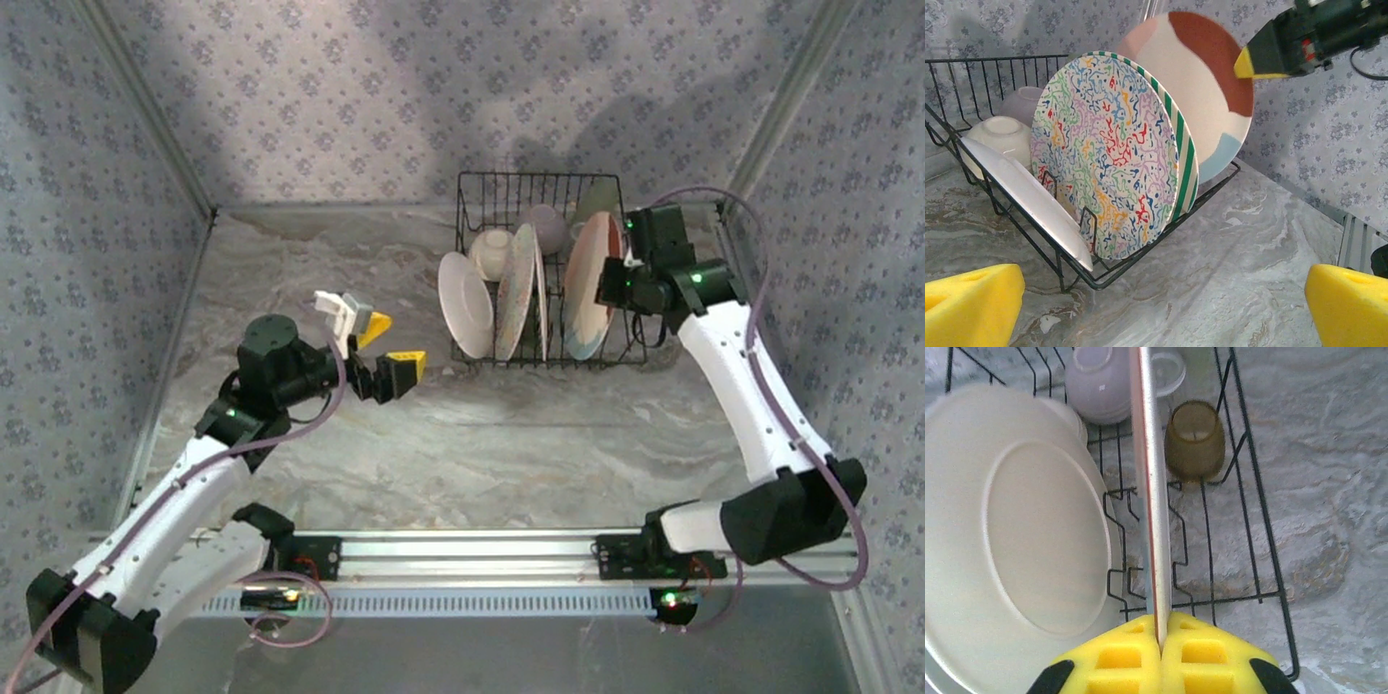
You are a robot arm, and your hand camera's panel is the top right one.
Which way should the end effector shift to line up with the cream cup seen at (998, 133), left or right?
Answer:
From what I can see, left.
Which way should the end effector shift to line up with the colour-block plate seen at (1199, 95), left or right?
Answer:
From what I can see, right.
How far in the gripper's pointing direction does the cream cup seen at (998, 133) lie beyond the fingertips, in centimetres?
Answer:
Estimated 31.5 cm.
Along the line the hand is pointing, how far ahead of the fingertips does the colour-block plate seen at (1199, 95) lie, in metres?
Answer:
I'd say 0.335 m.
